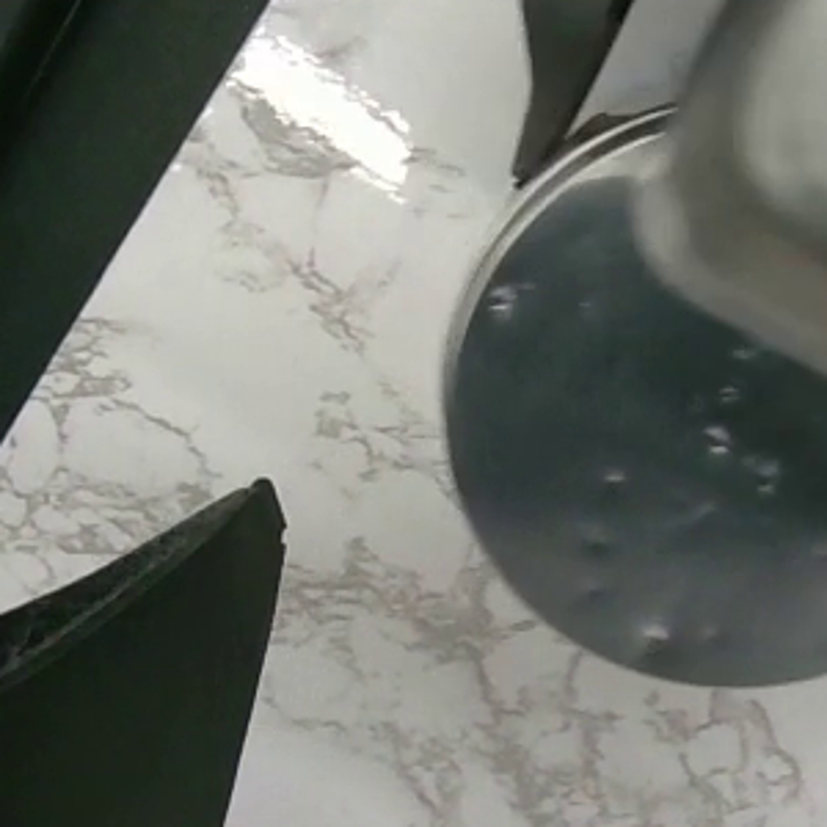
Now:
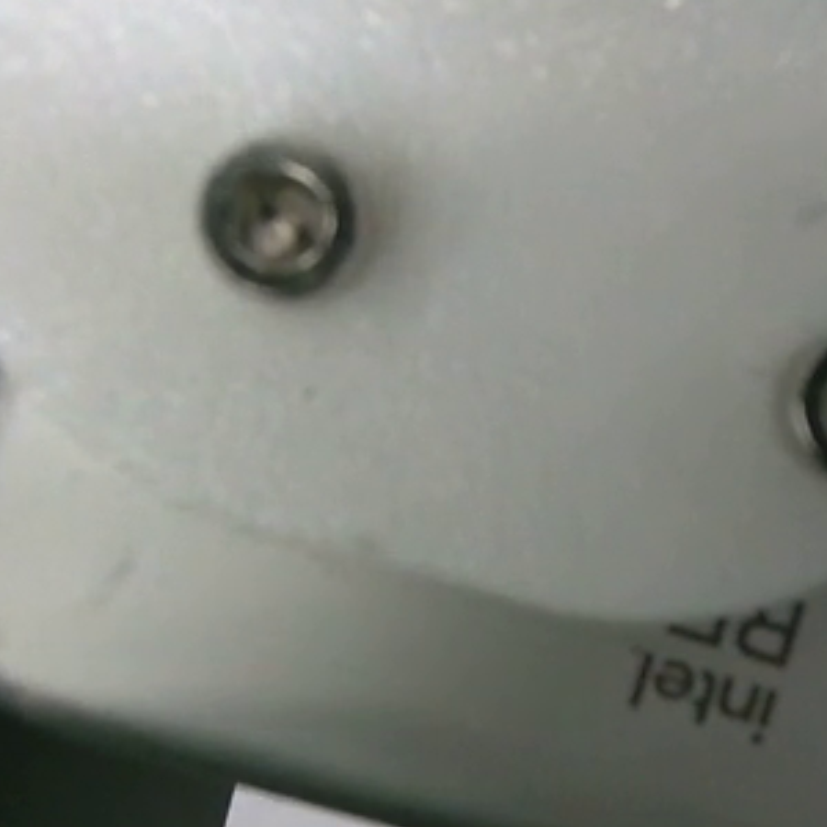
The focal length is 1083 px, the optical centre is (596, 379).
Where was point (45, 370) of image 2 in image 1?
moved
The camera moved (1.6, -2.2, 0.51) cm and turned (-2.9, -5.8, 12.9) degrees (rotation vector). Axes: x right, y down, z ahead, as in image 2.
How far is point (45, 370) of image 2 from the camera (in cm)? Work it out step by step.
Same point in image 1: it moved, so can't triangulate
Estimated depth ~ 3.7 cm
